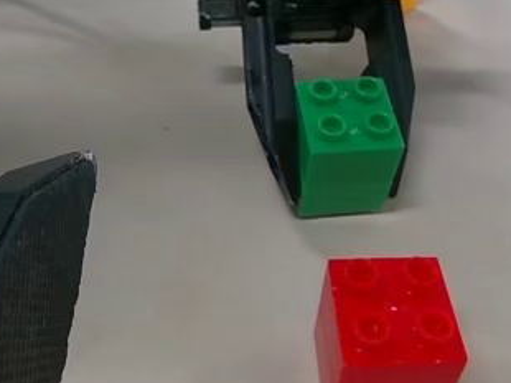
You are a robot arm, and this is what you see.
**Does the green cube at (351, 144) measure less than 2 inches in width?**
yep

**Picture-wise, does getting the red cube at (391, 354) to the green cube at (351, 144) require moving it down or up?**
up

**For the red cube at (391, 354) to end up horizontally centred in the image, which way sideways does it need to move?**
left

